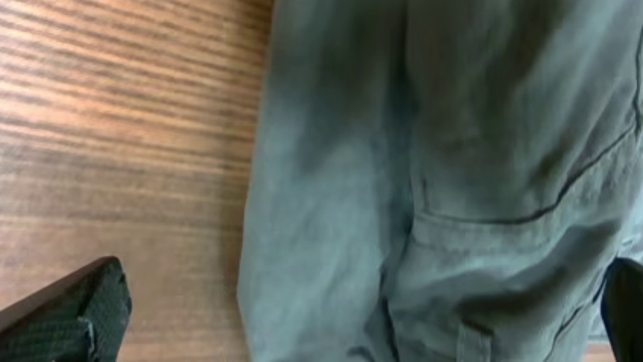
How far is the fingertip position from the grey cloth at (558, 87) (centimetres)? 8.5
